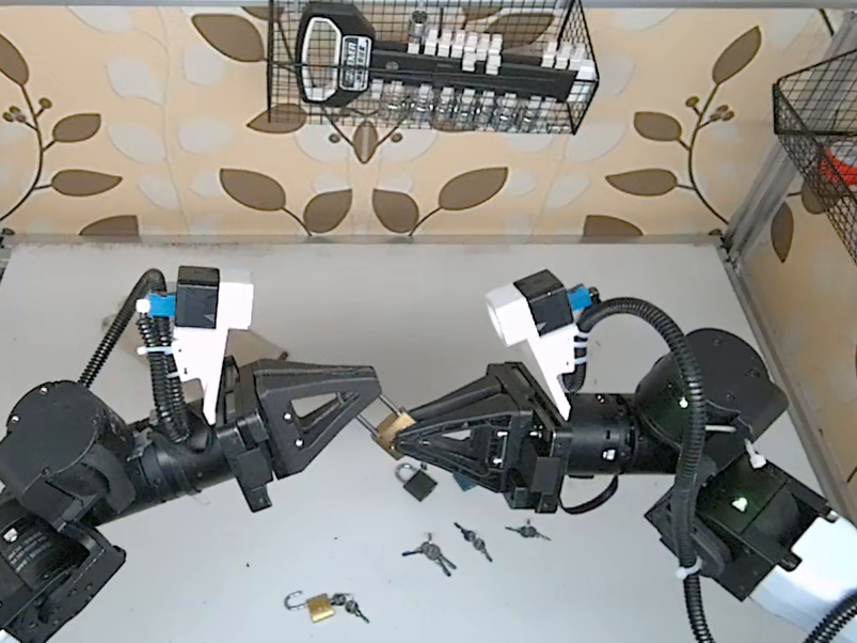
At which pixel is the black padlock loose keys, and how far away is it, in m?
(429, 547), 0.909 m
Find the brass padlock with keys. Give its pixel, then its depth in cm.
(318, 608), 86.2 cm
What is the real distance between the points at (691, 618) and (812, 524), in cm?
9.5
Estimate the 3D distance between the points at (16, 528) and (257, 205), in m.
0.809
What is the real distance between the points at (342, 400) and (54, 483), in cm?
18.5
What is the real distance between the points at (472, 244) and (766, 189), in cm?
43.3
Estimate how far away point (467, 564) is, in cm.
90.7
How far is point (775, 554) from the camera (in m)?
0.477
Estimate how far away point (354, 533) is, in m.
0.923
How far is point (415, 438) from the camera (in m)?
0.526
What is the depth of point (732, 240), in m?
1.242
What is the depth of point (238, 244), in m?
1.228
